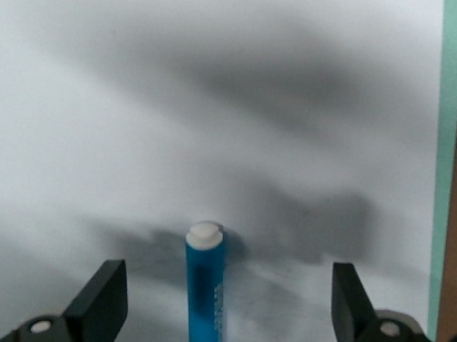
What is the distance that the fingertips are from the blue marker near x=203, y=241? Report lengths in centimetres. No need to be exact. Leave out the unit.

2

